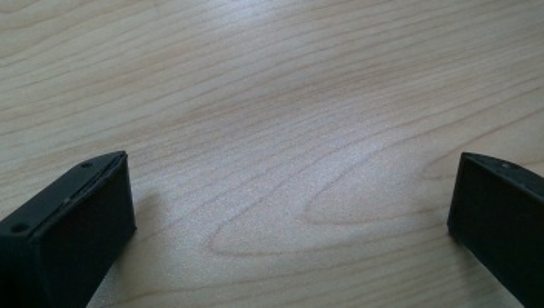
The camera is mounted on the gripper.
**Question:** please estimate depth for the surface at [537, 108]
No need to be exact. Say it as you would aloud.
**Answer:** twelve centimetres

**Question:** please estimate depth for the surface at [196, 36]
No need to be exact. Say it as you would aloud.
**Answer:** thirteen centimetres

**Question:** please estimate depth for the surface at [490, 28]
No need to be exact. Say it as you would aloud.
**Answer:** thirteen centimetres

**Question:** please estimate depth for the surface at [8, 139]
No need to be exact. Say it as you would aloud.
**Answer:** eleven centimetres

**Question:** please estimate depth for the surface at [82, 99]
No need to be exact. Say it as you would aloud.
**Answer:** eleven centimetres

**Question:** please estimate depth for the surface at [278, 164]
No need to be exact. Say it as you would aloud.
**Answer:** eleven centimetres

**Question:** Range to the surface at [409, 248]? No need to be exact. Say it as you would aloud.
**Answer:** ten centimetres

